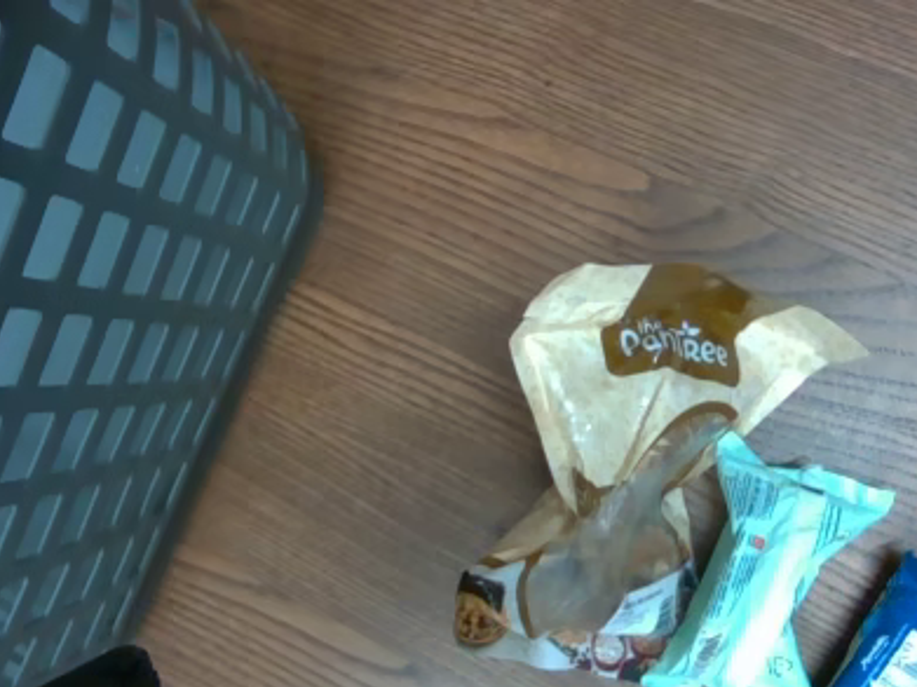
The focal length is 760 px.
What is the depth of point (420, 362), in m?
0.405
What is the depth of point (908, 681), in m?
0.334
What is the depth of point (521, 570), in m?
0.322
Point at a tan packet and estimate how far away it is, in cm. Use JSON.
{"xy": [660, 359], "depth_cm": 31.2}
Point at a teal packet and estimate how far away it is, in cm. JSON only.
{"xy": [800, 507], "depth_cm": 33.4}
